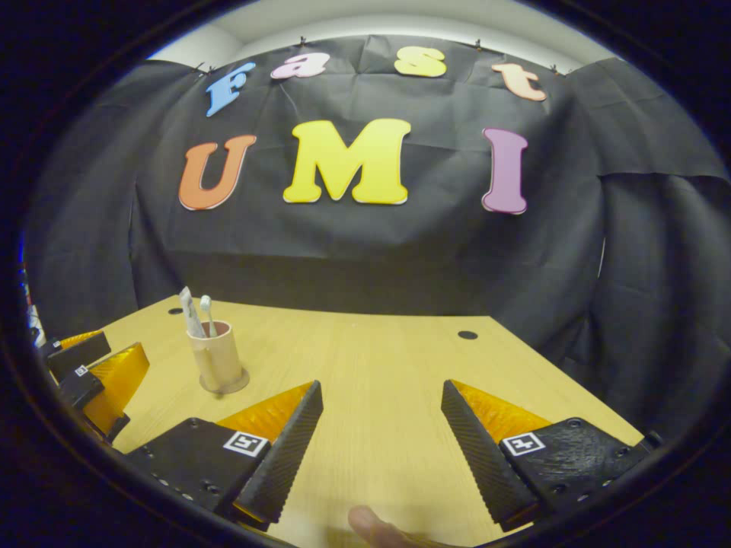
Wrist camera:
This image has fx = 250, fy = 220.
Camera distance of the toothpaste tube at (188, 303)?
0.260 m
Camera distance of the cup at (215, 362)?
0.269 m
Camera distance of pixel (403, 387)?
0.327 m
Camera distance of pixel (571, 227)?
0.531 m
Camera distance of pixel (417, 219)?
0.582 m
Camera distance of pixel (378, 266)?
0.618 m
